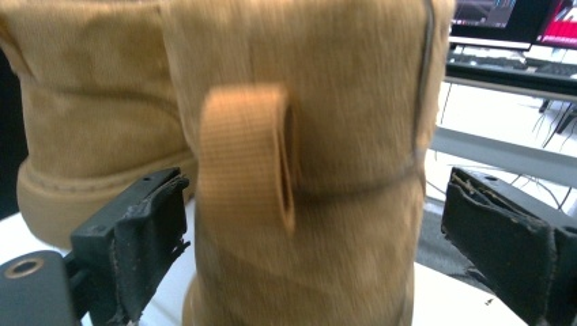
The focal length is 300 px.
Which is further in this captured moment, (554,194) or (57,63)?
(554,194)

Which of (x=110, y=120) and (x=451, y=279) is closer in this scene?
(x=110, y=120)

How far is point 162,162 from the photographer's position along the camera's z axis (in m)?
0.189

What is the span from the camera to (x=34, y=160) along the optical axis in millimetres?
162

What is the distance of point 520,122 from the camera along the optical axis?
1.448m

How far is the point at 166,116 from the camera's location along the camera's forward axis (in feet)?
0.575

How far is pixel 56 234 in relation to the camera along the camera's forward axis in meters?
0.167

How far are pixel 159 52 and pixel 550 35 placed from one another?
62.70 inches

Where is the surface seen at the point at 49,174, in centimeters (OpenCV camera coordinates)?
(-13.1, 0.7, 16.1)

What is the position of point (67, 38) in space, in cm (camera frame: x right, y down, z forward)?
(-10.0, -5.7, 13.4)

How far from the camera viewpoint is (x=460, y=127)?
1548mm

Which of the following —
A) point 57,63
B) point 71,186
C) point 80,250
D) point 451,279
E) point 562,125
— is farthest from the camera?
point 562,125

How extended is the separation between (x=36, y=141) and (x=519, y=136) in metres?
1.817

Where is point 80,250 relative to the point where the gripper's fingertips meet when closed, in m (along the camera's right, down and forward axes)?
(-0.051, 0.011, -0.053)

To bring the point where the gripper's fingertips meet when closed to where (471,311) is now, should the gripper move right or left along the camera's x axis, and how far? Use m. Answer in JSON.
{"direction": "right", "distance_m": 0.208}

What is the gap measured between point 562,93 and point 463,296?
2.234ft

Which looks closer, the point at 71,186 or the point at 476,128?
the point at 71,186

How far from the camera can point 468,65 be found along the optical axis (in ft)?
2.674

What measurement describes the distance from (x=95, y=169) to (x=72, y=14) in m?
0.077

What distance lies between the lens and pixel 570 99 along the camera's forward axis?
731mm

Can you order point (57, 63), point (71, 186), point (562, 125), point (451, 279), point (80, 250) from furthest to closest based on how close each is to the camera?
1. point (562, 125)
2. point (451, 279)
3. point (71, 186)
4. point (57, 63)
5. point (80, 250)

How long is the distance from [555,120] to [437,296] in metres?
1.604

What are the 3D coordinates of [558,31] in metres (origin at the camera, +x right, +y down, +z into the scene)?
(1.072, -0.518, 1.167)

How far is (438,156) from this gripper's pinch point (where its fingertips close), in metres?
2.150

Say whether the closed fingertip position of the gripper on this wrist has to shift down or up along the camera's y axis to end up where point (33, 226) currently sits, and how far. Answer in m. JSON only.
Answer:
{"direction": "down", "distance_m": 0.031}

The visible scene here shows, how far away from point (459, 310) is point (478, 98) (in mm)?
1427

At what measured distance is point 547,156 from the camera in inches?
52.27
